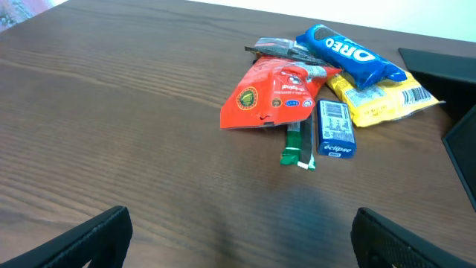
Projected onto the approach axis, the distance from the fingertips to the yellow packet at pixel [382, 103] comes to 21.5 cm.
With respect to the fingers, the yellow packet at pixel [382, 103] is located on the right.
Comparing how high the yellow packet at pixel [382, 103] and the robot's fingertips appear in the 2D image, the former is higher.
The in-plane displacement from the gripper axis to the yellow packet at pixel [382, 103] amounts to 17.7 cm to the right and 2.4 cm down.
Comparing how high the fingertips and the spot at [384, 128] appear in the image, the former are lower.
